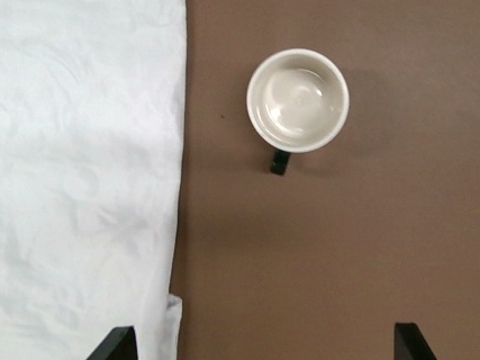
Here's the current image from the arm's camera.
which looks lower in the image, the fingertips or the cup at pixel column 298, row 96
The fingertips are lower in the image.
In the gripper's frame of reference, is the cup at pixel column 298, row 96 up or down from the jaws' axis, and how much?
Shift 10.8 cm up.
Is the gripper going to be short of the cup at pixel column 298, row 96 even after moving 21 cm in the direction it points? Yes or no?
Yes
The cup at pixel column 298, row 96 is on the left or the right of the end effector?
Confirmed: right.
